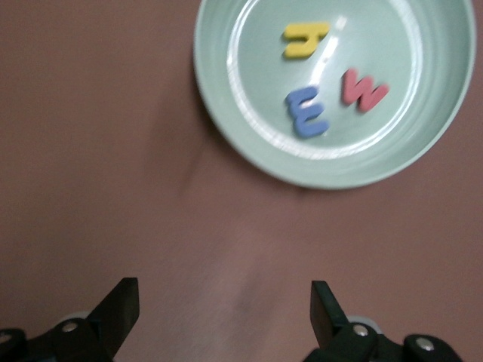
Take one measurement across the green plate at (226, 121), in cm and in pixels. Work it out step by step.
True size ≈ 18.9 cm
Opposite edges: (201, 94), (465, 94)
Apparent size = 465 − 201 = 264 px
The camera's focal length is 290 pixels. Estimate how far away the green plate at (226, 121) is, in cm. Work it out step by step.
Distance = focal length × true size / apparent size = 290 × 18.9 / 264 = 20.8 cm
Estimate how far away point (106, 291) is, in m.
0.245
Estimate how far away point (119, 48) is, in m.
0.231
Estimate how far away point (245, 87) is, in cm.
22.8
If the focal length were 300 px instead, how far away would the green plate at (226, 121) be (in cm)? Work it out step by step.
Distance = focal length × true size / apparent size = 300 × 18.9 / 264 = 21.5 cm
